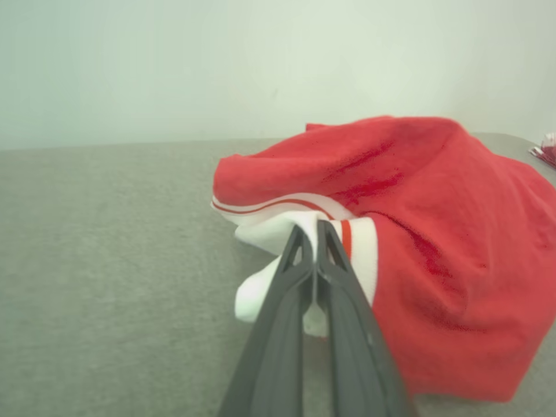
### Estimate the camera's range to the surface at (469, 167).
The depth is 122 mm.

### Which is closer: the garment at (441, 231), the surface at (194, 146)?
That would be the garment at (441, 231).

### is the surface at (470, 273) more distant from the lens than the surface at (124, 128)
(Y/N)
N.

### The surface at (472, 388): more than 70 mm from the lens or not? (Y/N)
Y.

